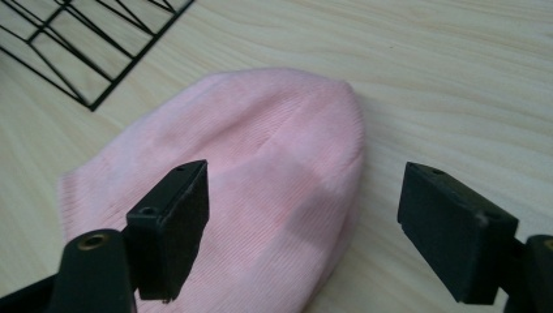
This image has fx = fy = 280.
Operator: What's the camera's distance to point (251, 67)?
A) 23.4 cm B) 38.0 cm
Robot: A)
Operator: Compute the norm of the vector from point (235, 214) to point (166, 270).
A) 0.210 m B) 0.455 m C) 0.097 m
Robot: C)
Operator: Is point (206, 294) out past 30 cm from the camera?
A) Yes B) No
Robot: B)
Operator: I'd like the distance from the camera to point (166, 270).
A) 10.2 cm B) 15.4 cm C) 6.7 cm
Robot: C)
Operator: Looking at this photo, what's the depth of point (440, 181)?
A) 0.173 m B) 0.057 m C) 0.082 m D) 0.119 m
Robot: C)
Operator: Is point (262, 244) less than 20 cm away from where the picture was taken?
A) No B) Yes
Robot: B)
